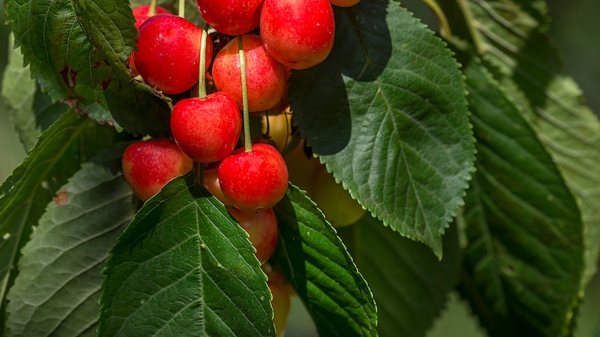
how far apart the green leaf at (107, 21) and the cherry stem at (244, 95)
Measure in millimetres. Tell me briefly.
Between the green leaf at (107, 21) and the cherry stem at (244, 95), the distance is 39 mm.
